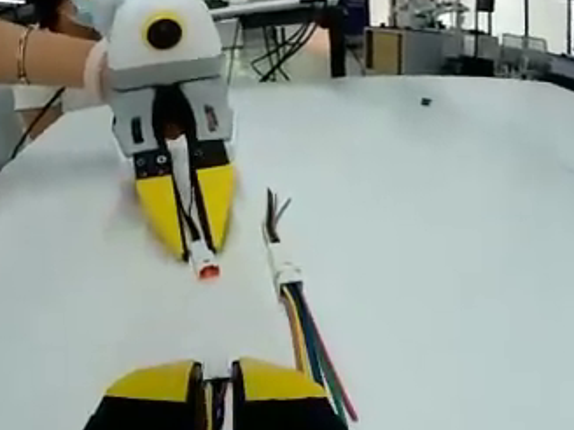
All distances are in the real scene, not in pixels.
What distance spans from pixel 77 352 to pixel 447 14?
5.703m

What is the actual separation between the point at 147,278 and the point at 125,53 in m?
0.141

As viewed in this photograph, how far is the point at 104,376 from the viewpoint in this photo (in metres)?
0.117

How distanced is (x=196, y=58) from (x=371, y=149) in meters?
0.173

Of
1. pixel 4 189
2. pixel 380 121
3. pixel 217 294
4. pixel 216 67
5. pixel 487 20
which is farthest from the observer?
pixel 487 20

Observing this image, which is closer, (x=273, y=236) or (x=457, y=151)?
(x=273, y=236)

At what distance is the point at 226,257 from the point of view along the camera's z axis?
0.186m

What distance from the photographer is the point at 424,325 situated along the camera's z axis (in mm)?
143

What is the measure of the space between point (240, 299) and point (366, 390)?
69mm

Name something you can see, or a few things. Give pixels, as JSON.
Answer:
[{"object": "loose cable", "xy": [300, 308]}]

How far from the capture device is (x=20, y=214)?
22.6 cm

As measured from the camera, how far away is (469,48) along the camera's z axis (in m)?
4.390

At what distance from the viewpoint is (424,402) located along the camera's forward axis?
0.111m

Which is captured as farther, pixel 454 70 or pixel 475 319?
pixel 454 70

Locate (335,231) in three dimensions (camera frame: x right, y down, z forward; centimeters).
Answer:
(2.7, 0.9, 20.7)

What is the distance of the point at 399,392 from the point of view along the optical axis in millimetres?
116

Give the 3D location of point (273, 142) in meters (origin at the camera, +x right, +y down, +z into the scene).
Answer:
(-0.011, -0.068, 0.342)

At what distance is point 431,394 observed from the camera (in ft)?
0.374
